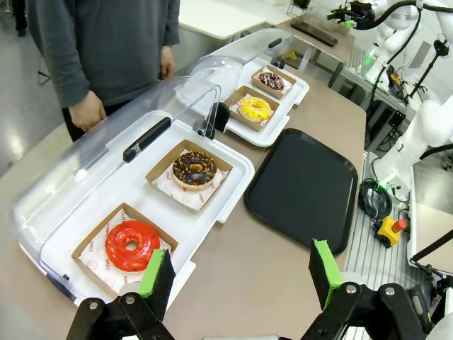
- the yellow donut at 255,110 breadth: 93 mm
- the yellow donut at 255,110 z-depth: 701 mm
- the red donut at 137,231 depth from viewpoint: 411 mm
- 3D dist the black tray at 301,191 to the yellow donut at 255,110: 260 mm
